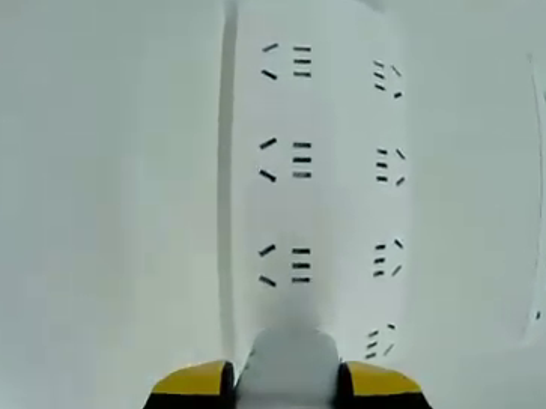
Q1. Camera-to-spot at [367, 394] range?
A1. 78 millimeters

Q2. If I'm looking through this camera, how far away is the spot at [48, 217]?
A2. 129 millimeters

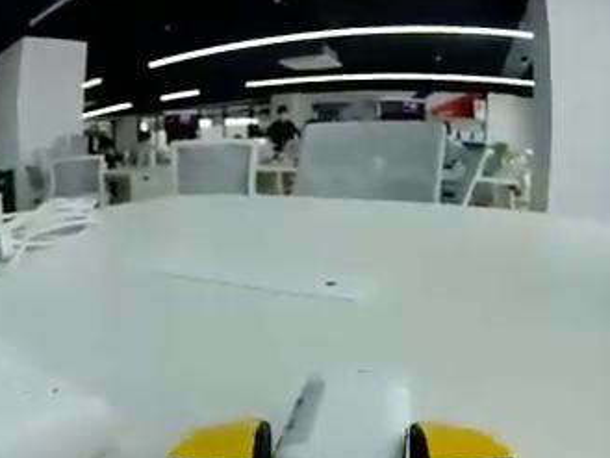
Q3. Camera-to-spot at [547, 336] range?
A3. 202 millimeters

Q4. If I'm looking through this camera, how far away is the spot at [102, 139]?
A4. 4635 millimeters

